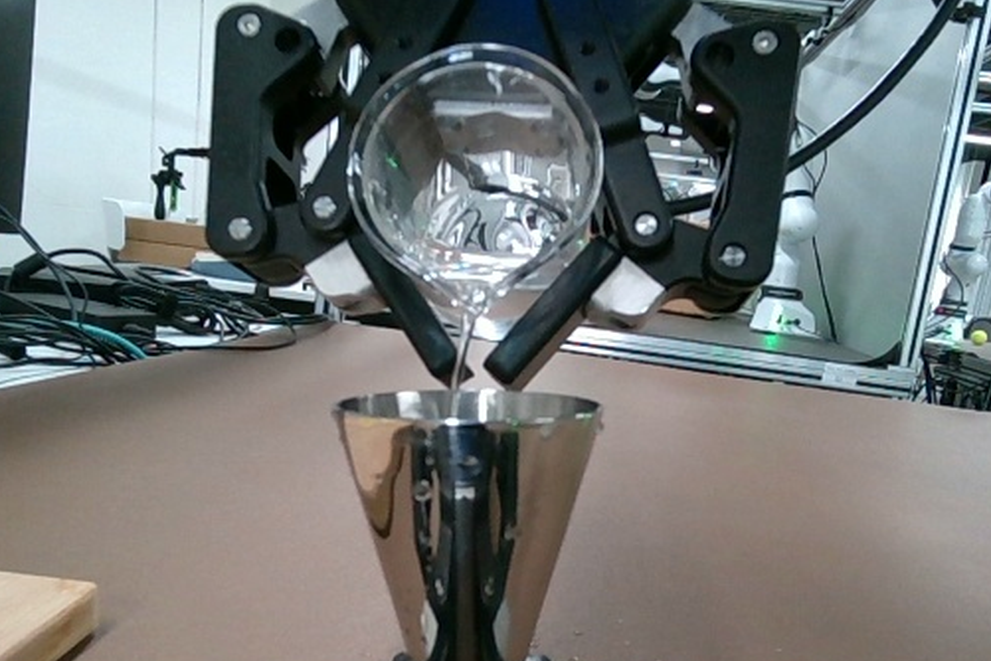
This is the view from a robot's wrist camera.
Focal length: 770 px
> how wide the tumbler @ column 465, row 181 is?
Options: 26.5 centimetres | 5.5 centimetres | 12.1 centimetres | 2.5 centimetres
5.5 centimetres
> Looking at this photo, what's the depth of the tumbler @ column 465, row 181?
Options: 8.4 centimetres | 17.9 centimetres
17.9 centimetres
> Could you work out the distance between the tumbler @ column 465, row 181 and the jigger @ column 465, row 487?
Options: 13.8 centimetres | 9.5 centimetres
9.5 centimetres
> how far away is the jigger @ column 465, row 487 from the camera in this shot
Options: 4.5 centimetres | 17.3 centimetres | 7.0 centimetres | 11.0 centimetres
11.0 centimetres
